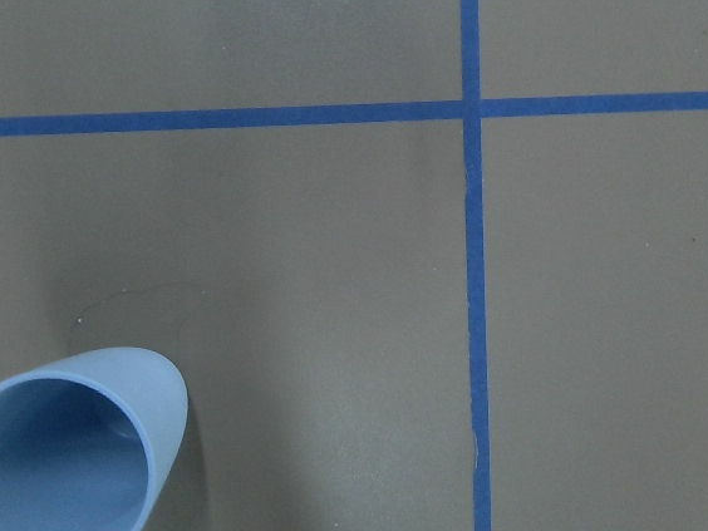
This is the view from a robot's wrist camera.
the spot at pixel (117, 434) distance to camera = 32.8 cm
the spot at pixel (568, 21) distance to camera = 33.7 cm
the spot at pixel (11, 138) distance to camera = 31.5 cm
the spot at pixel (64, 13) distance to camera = 31.3 cm
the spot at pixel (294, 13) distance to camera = 32.4 cm
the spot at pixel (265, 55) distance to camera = 32.4 cm
